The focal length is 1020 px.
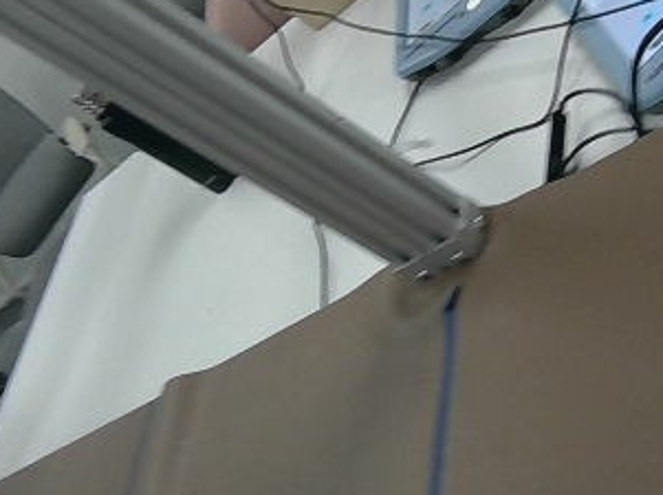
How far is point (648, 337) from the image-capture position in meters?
0.50

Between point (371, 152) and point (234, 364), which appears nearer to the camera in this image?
point (371, 152)

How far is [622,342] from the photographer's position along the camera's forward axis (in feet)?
1.68

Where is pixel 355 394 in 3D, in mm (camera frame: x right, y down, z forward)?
(17, 98, 686)

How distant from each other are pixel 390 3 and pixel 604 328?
773mm

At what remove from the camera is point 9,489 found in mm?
1145

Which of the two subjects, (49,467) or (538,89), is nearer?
(538,89)

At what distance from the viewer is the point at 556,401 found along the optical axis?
1.743ft

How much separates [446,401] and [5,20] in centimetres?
32.1

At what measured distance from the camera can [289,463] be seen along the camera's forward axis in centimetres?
71.4

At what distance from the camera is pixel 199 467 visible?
0.82 metres

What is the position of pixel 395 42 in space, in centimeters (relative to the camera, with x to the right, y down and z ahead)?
(6.8, -22.0, 108.1)

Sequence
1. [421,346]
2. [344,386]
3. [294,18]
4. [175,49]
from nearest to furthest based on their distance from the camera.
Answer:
[175,49]
[421,346]
[344,386]
[294,18]

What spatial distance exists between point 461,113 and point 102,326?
742mm

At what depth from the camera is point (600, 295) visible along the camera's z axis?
53.9 centimetres

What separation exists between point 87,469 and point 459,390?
0.52 meters

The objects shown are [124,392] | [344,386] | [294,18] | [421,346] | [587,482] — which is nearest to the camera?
[587,482]

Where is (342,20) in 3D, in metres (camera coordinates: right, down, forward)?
(0.014, -0.294, 1.307)

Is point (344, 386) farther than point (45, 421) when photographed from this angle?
No

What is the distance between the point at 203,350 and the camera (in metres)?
1.17

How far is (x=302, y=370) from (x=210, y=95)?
27.2 cm

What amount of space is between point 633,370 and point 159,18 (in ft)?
0.99

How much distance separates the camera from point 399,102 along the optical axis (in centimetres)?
106.2
